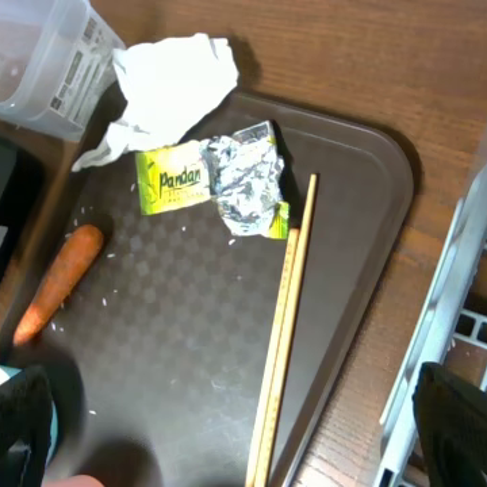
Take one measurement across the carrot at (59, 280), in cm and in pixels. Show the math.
Actual span ≈ 13.3 cm
Edge pixels: (17, 344), (95, 228)
Apparent span = √((95 - 17)² + (344 - 228)²) = 140 px
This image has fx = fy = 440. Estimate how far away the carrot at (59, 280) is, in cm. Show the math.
Depth = focal length · actual span / apparent span = 440 · 13.3 / 140 = 41.8 cm
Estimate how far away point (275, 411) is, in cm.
32.1
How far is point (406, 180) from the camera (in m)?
0.32
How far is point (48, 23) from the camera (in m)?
0.35
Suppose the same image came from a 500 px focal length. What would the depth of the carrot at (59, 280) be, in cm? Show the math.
Depth = focal length · actual span / apparent span = 500 · 13.3 / 140 = 47.5 cm
